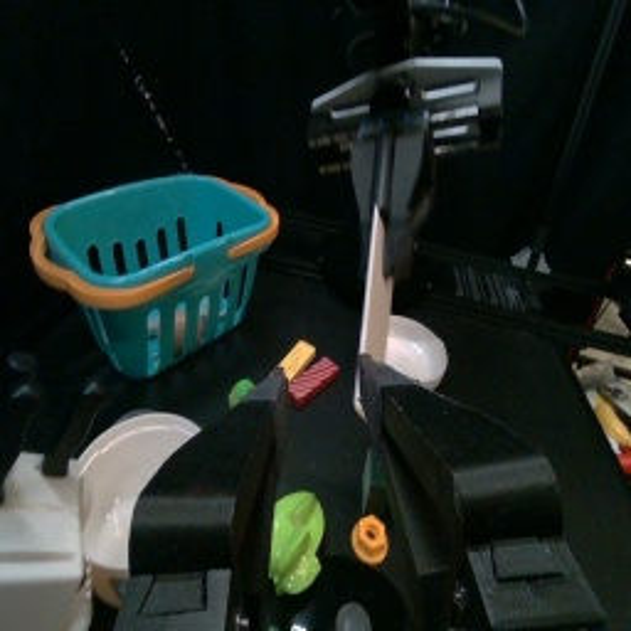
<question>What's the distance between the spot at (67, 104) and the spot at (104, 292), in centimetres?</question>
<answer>30.4 centimetres</answer>
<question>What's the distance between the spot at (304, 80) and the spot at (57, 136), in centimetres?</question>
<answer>46.3 centimetres</answer>
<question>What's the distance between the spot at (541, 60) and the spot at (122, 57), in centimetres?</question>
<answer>75.3 centimetres</answer>
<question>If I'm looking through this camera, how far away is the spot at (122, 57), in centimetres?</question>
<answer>66.2 centimetres</answer>
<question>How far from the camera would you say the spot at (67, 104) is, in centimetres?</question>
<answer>56.6 centimetres</answer>
